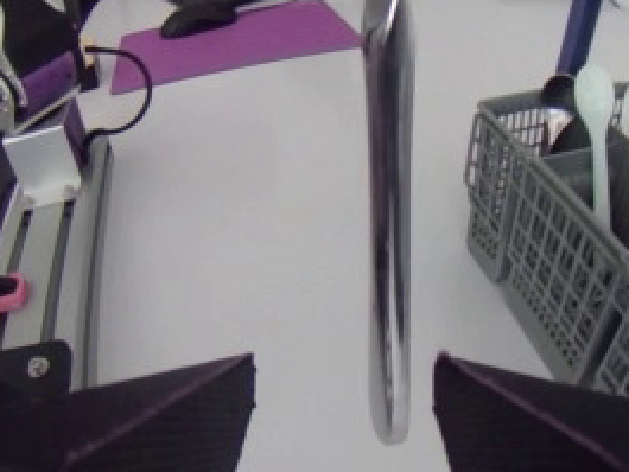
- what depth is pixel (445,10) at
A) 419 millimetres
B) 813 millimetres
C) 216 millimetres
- B
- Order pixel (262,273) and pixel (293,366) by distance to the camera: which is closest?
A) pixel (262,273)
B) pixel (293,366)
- B
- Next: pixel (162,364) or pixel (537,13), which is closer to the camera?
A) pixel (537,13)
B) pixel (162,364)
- B
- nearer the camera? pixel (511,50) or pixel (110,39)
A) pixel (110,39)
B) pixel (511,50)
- B
